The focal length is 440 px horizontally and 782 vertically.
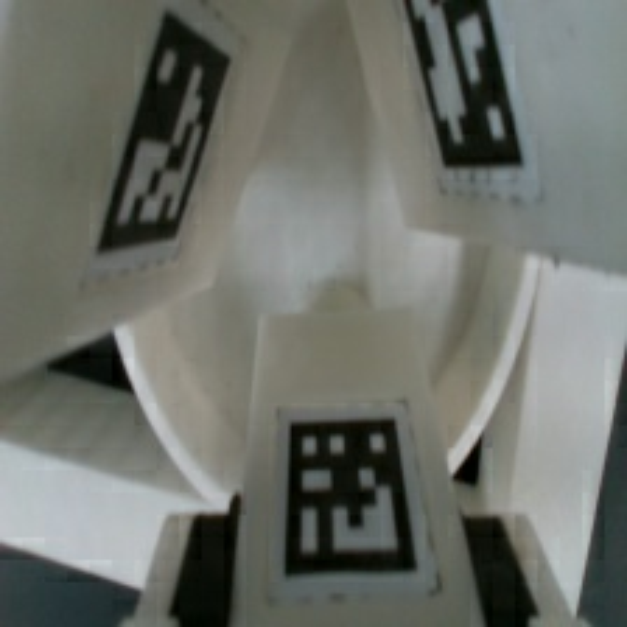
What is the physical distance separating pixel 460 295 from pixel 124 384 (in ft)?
0.36

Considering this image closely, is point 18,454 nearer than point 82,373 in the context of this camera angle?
Yes

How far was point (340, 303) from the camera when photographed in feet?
0.41

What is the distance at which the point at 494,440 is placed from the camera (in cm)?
12.0

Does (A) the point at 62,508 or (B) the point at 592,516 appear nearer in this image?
(B) the point at 592,516

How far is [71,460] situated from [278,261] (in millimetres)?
68

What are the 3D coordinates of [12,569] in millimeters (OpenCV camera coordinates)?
(-120, 58, 173)

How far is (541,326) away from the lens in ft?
0.33

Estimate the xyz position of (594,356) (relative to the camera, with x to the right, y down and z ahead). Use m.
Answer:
(0.062, 0.006, 0.100)

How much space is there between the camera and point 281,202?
0.405 ft

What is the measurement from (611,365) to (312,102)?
0.08 m

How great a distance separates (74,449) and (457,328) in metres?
0.11

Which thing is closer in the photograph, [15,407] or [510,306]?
[510,306]

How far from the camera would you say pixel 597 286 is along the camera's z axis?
0.319 feet

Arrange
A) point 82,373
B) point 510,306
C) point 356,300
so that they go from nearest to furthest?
1. point 510,306
2. point 356,300
3. point 82,373

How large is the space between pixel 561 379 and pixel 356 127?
0.198ft

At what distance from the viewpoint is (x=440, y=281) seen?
0.391 ft

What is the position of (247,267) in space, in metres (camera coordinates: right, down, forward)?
(-0.020, -0.007, 0.126)

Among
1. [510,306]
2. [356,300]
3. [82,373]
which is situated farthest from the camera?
[82,373]

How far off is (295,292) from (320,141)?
2.5 cm

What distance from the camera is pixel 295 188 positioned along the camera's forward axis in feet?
0.40

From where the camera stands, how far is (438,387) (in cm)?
11.6

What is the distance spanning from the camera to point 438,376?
11.7 cm
